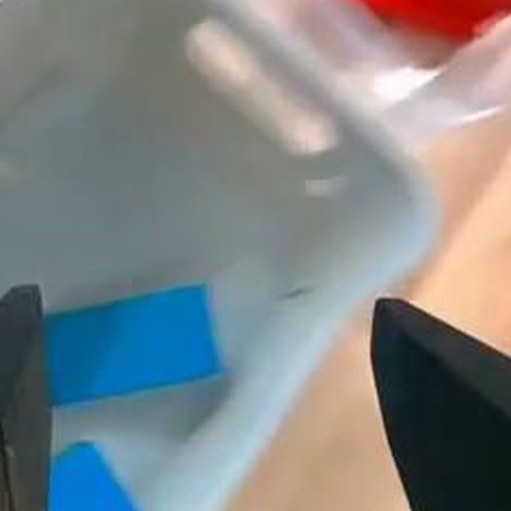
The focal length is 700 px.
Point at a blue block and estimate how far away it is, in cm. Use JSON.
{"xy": [130, 345], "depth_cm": 23.5}
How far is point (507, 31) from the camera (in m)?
0.359
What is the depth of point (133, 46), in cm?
24.3
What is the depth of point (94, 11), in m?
0.230
